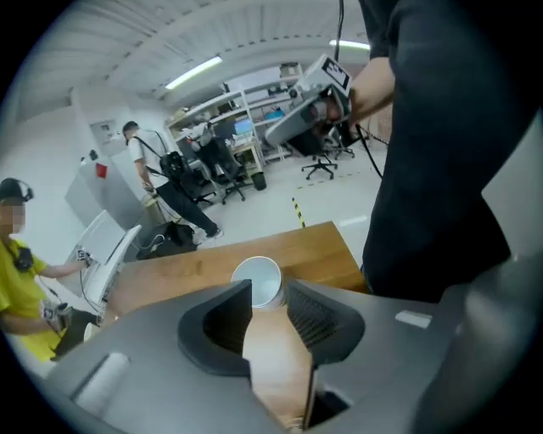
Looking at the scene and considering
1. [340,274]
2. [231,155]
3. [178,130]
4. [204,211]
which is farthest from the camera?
[178,130]

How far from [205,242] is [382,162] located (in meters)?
3.211

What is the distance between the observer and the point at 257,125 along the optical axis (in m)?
2.420

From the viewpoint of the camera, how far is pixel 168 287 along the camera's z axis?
0.935ft

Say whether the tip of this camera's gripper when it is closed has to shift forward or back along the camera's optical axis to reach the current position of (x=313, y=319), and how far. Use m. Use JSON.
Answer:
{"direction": "back", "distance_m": 0.042}

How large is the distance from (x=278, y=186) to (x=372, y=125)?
3692 mm

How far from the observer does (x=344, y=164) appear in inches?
81.81

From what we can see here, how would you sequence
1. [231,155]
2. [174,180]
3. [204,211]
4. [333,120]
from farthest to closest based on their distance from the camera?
[204,211]
[231,155]
[174,180]
[333,120]

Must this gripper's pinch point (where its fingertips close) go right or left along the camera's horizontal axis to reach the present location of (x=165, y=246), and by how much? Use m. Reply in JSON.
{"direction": "left", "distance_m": 1.011}

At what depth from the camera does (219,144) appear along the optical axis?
1495 mm

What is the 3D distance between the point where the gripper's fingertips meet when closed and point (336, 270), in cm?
17.7

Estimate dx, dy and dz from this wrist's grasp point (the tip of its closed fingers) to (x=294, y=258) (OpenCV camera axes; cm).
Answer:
(4.4, 4.4, 16.4)

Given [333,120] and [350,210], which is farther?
[350,210]

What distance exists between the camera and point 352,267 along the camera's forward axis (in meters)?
0.219

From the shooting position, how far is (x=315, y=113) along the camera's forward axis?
14.4 centimetres

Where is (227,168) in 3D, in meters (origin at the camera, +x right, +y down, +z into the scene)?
(-0.625, -0.668, 1.731)

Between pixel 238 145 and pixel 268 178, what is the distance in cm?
80.4

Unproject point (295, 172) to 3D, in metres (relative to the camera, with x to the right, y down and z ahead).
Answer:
(0.449, -0.774, 2.264)

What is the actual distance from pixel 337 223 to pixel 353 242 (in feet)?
0.850

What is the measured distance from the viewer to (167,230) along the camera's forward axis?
108.8cm

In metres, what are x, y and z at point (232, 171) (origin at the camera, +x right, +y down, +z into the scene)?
(-0.565, -0.620, 1.751)

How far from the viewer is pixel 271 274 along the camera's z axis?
0.196 m

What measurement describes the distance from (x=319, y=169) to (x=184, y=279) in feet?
7.774

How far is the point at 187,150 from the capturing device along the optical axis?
259.5cm

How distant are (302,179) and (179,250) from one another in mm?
1964

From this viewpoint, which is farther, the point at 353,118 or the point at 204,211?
the point at 204,211

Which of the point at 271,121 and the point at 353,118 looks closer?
the point at 353,118
